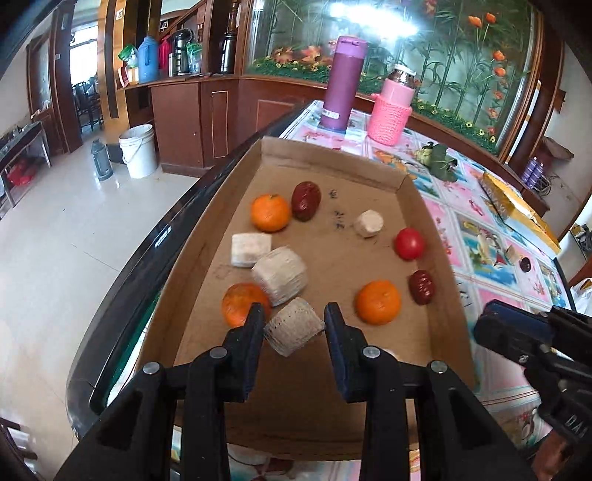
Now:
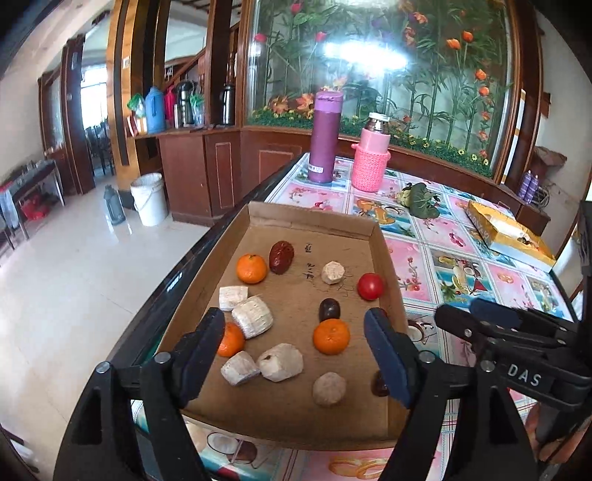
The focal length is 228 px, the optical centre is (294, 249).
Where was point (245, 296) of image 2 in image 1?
[268, 248]
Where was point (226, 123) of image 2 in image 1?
[224, 71]
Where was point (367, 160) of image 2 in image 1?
[388, 111]
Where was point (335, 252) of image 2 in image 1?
[364, 202]
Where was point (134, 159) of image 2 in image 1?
[123, 111]
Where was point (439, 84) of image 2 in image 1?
[454, 55]
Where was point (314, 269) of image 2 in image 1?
[343, 218]
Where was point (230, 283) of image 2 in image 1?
[244, 230]
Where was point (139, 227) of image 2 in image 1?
[127, 180]
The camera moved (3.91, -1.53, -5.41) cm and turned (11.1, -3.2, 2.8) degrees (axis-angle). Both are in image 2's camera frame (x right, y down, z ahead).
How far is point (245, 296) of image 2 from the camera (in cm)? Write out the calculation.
In image 1: (268, 248)
Lens distortion: small
Corrected for the turn = (268, 248) rotated by (-11.1, 3.2, -2.8) degrees = (282, 294)
Disparity in x = 282 − 245 = 37 px
Pixels from centre = 282 − 294 = -12 px
Depth = (focal length × move right − pixels from centre × move ahead) ÷ disparity = (228 × 3.91 − (-12) × (-5.41)) ÷ 37 = (891.48 − 64.92) ÷ 37 = 826.56 ÷ 37 = 22.3 cm
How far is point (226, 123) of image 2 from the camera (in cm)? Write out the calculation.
In image 1: (224, 71)
Lens distortion: too large to triangulate
Depth by eye ≈ 137.0 cm
